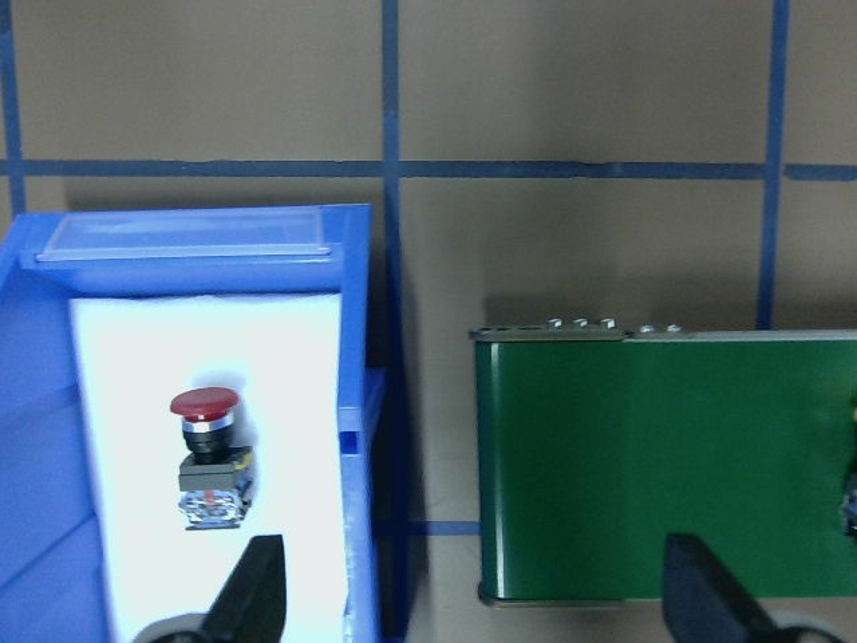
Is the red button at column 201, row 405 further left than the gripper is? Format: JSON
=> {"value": true}
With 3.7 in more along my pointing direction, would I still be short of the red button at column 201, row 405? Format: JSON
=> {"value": true}
